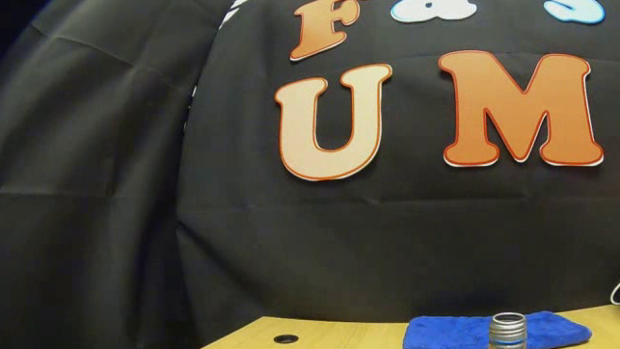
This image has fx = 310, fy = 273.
Estimate how far from the lens point 447,273 is. Use centimetres. A rough figure will do. -> 54
At what distance from the camera does point 617,155 appear (centimetres)? A rough figure will do. -> 40
Find the distance between point 567,136 and point 498,123. Use centimetres. A rough figure will do. -> 16
How far away from the viewer does point 498,123 sit (centimetres)? A rough figure will do. -> 53
